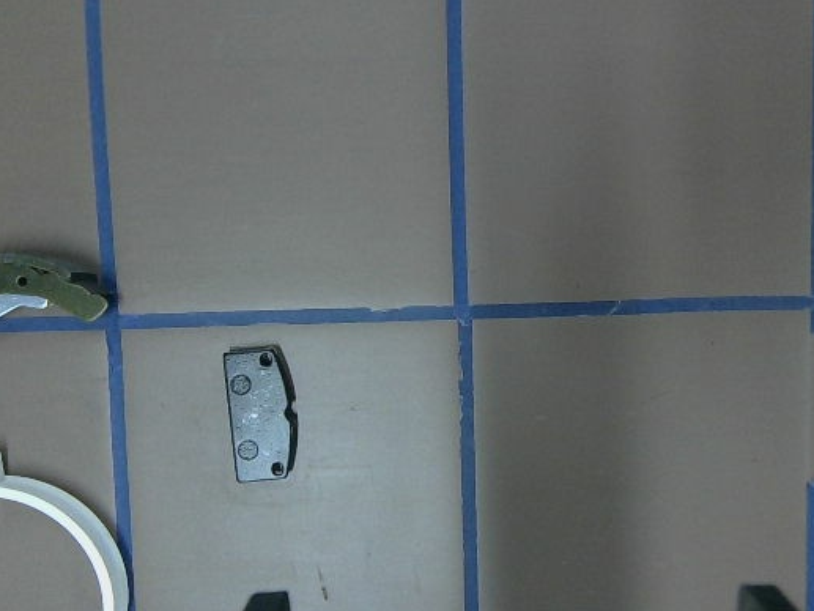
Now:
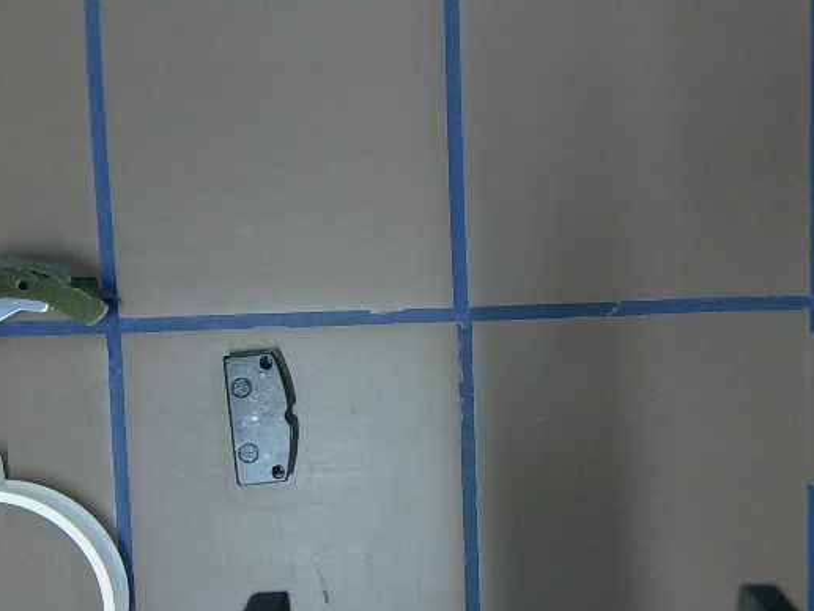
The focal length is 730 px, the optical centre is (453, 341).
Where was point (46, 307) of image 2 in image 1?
[45, 303]
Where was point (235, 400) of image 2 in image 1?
[235, 397]
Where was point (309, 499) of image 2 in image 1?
[308, 497]
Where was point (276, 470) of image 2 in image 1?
[275, 467]
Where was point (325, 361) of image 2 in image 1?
[325, 358]
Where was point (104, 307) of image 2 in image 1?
[104, 304]
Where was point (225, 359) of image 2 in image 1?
[225, 356]
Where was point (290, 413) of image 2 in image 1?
[290, 410]
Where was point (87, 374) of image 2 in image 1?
[87, 370]
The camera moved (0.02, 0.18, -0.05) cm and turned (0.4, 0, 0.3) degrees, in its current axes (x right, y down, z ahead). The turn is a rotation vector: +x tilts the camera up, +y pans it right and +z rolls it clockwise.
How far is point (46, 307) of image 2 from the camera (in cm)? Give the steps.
Same point in image 1: (45, 303)
Lens distortion: small
Without the rotation = (45, 303) rotated by (-0.4, 0, -0.3) degrees = (45, 310)
Parallax in y = 310 - 307 = 3 px, too small to triangulate
Depth by eye ≈ 48.6 cm
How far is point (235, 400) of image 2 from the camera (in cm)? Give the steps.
Same point in image 1: (235, 397)
Lens distortion: small
Without the rotation = (235, 397) rotated by (-0.4, 0, -0.3) degrees = (235, 403)
Parallax in y = 403 - 400 = 3 px, too small to triangulate
Depth by eye ≈ 49.3 cm
